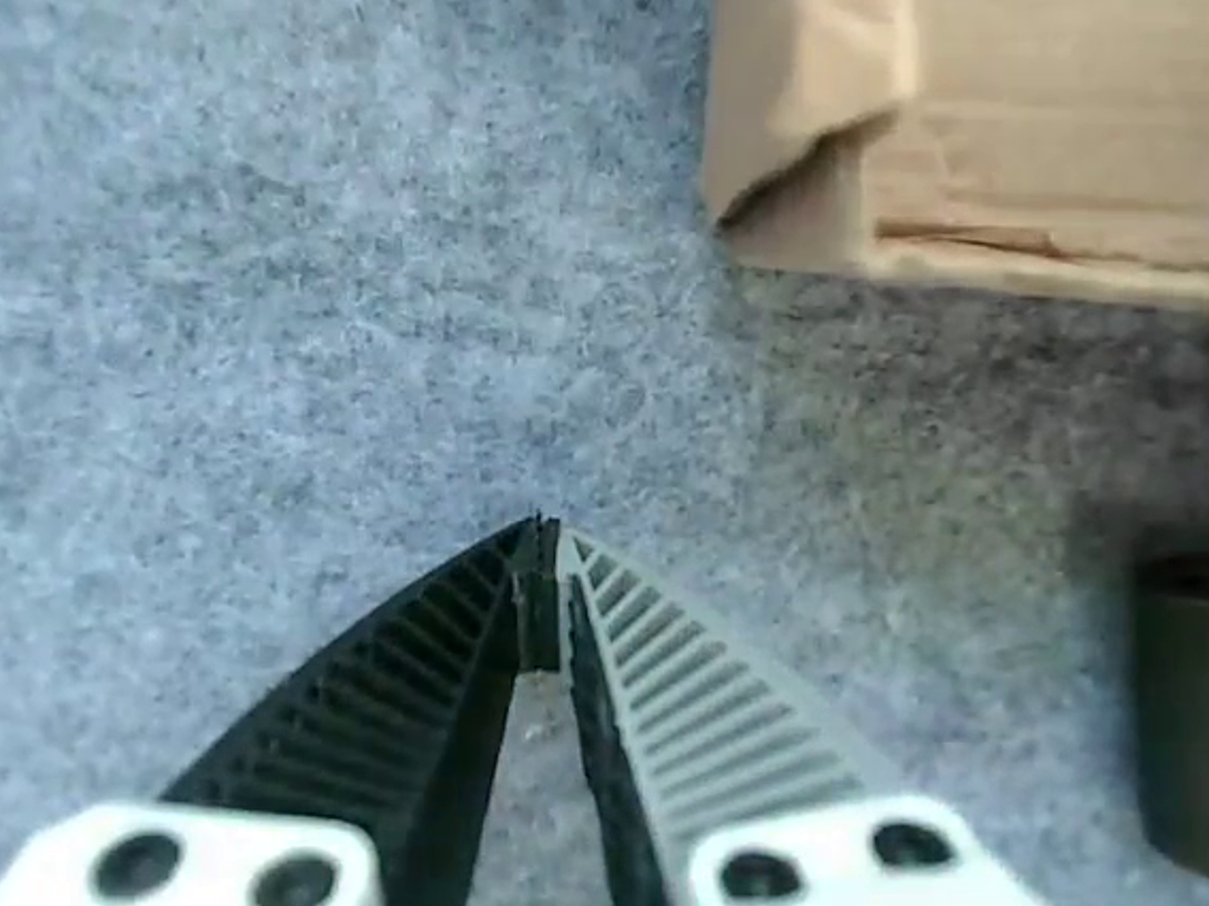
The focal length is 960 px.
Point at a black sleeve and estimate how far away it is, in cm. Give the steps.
Position in the image: (1205, 722)
Edge pixels: (1202, 554), (1202, 873)
Apparent size = 873 - 554 = 319 px
True size ≈ 3.6 cm
Distance from the camera = focal length * true size / apparent size = 960 * 3.6 / 319 = 10.8 cm
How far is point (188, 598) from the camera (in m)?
0.12
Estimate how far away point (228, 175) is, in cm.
11.6
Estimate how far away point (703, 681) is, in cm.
9.0
